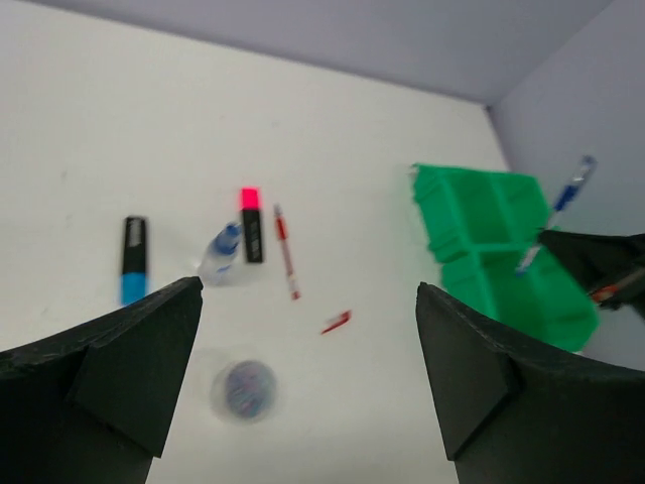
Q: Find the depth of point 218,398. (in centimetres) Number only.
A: 42.7
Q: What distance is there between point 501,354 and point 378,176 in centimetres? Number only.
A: 60.3
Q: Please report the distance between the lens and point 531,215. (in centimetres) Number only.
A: 72.7
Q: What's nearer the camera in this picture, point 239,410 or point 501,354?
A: point 501,354
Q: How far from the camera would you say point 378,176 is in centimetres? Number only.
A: 66.4
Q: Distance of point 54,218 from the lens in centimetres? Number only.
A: 42.9
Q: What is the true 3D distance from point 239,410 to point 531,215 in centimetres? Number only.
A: 61.8
